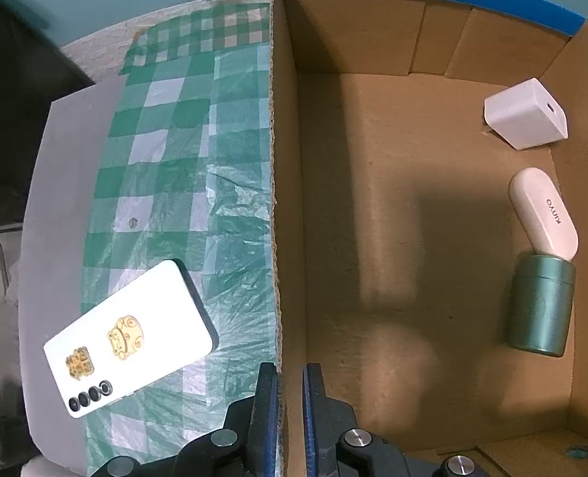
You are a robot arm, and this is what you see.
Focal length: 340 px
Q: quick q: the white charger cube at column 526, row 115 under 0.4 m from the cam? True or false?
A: True.
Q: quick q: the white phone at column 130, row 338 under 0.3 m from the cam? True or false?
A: True.
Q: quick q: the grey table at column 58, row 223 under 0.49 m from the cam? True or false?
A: True.
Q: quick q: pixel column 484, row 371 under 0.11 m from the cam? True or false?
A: False.
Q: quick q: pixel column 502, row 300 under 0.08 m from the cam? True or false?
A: False.
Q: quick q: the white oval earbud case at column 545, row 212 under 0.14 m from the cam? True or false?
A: False.
